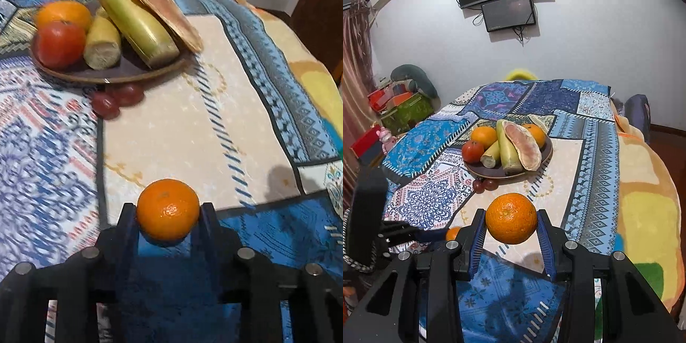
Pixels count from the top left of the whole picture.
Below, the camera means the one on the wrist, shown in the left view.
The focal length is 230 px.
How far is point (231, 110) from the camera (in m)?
0.22
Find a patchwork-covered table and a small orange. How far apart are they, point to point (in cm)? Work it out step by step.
Patchwork-covered table: pixel (2, 150), depth ≈ 15.2 cm
Small orange: pixel (168, 210), depth ≈ 10.5 cm
Difference across the image ≈ 14.0 cm
Depth difference = 15.2 - 10.5 = 4.7 cm
Straight-line distance = sqrt(difference across the image^2 + depth difference^2) = sqrt(14.0^2 + 4.7^2) = 14.8 cm
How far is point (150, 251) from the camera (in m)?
0.13
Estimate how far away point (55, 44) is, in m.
0.16
